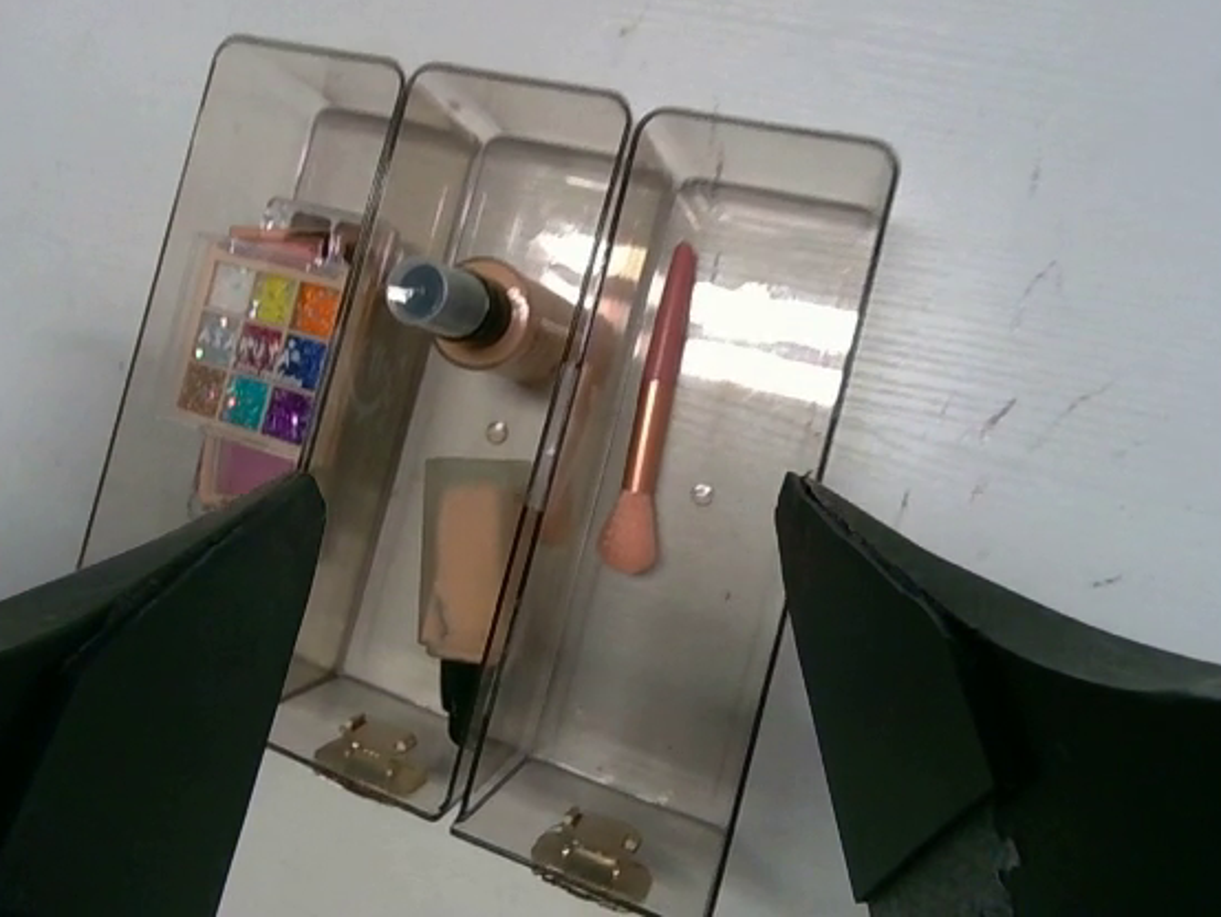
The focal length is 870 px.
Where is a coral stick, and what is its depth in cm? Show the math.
Pixel: (653, 419)
Opposite edges: (626, 571), (665, 283)
Apparent span = √((665 − 626)² + (571 − 283)²) = 291 px
Physical span ≈ 10.3 cm
Depth = focal length × physical span / apparent span = 870 × 10.3 / 291 = 30.8 cm
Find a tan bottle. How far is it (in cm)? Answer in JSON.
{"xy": [474, 314], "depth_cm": 25.2}
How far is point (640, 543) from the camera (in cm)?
30.2
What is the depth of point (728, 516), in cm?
30.1
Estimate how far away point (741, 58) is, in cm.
31.4
